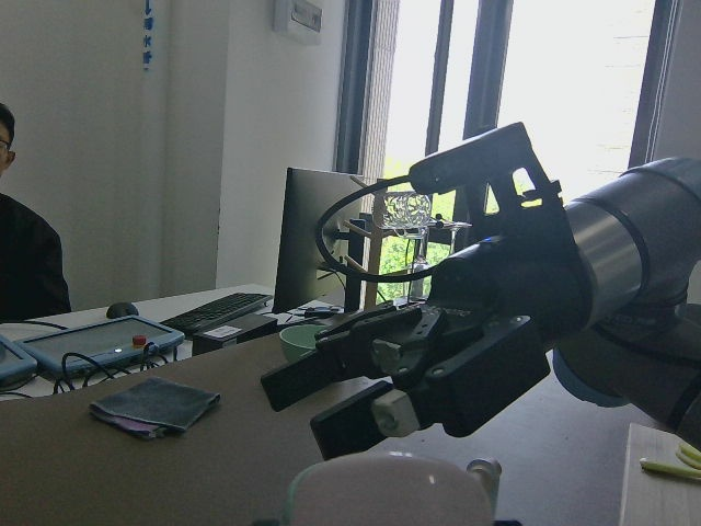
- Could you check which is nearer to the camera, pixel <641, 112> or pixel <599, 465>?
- Pixel <599, 465>
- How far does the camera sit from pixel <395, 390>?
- Around 24.0 cm
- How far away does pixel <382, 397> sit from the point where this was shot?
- Around 23.8 cm
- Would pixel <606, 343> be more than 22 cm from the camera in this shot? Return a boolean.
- True
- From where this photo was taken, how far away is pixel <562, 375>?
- Around 41.2 cm
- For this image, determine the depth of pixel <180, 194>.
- Around 261.3 cm
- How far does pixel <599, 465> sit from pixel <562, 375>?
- Around 32.1 cm
